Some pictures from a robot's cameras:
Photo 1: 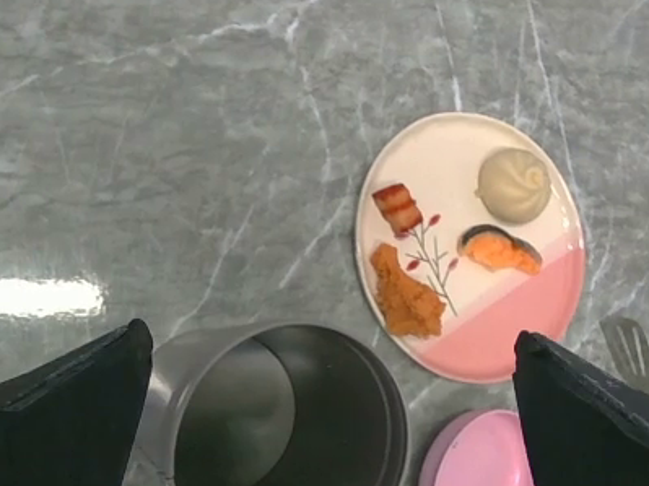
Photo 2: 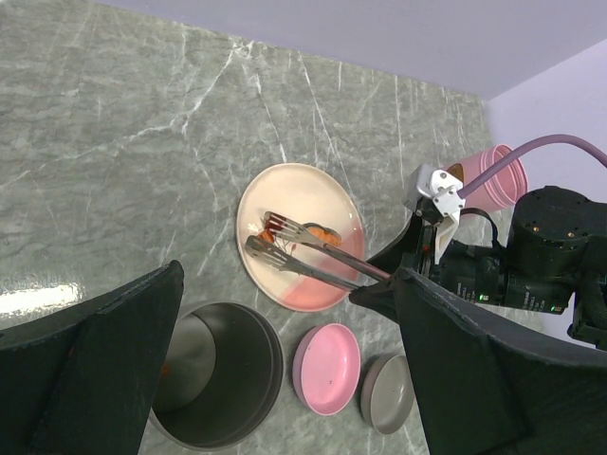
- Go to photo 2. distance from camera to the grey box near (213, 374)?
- 40.6cm
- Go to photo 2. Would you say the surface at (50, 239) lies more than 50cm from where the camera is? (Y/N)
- N
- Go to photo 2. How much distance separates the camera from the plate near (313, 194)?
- 54.6cm
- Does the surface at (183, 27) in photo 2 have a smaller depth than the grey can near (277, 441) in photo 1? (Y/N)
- N
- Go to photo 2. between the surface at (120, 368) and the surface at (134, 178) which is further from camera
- the surface at (134, 178)
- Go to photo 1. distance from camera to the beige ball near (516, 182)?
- 47.6cm
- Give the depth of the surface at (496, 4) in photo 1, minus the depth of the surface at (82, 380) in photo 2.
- 46.2cm
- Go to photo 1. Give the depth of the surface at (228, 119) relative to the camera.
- 43.5cm
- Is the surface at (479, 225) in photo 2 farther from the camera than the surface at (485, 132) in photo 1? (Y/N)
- Y
